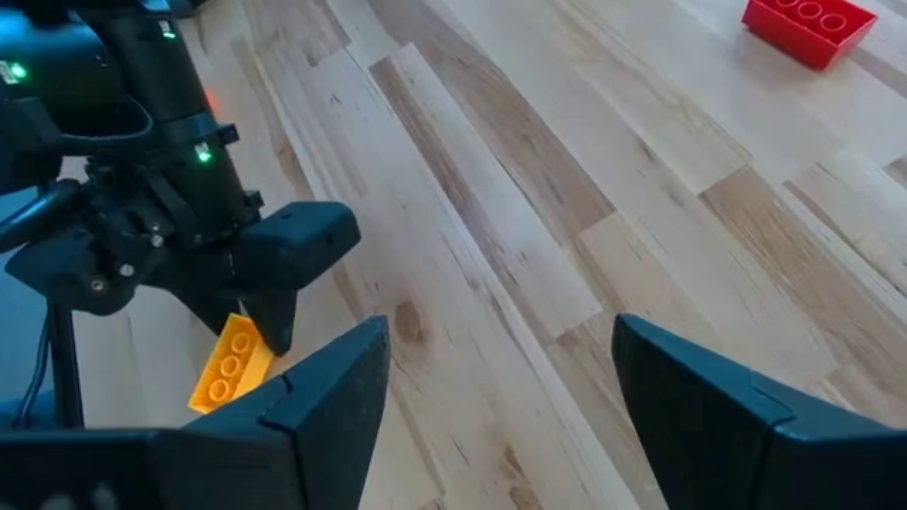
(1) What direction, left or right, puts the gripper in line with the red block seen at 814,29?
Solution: right
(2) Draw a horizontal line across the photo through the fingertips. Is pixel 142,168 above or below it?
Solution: above
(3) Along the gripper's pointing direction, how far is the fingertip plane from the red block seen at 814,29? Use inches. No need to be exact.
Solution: 9 in
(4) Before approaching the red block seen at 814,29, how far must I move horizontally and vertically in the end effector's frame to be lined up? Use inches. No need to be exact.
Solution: 8 in right, then 4 in up
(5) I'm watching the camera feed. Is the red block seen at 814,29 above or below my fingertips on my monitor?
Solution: above
